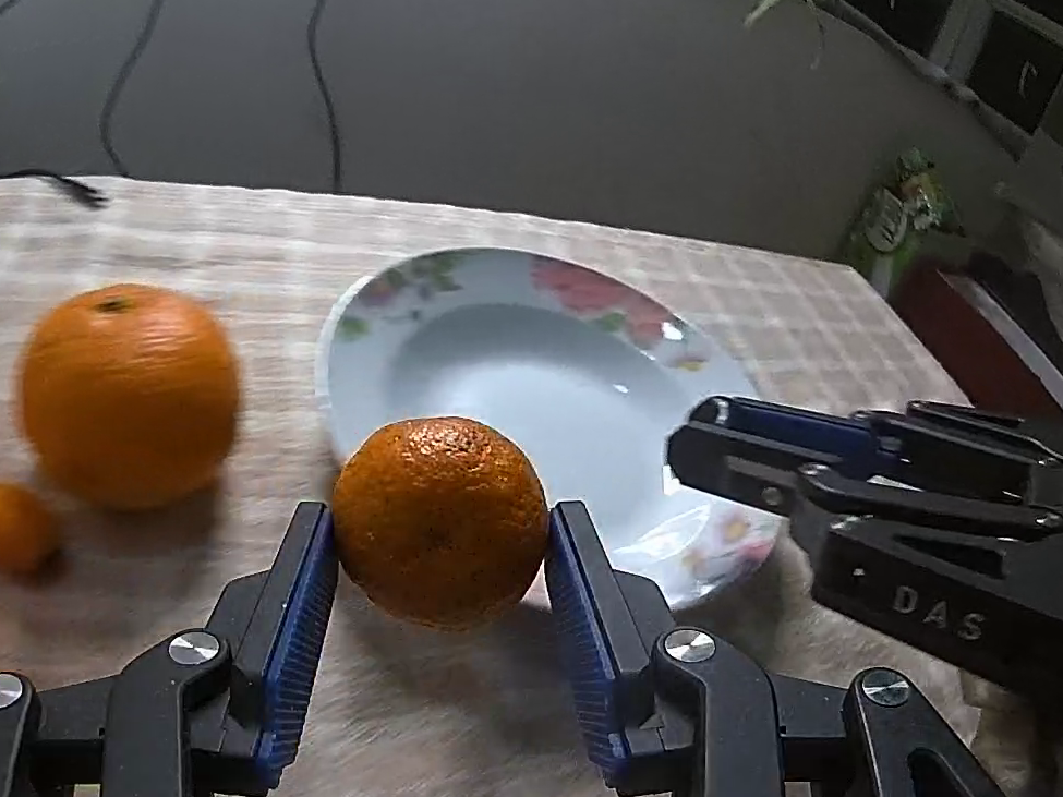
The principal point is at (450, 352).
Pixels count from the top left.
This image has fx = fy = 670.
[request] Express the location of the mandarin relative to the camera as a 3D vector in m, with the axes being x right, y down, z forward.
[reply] (-0.001, 0.027, 0.103)
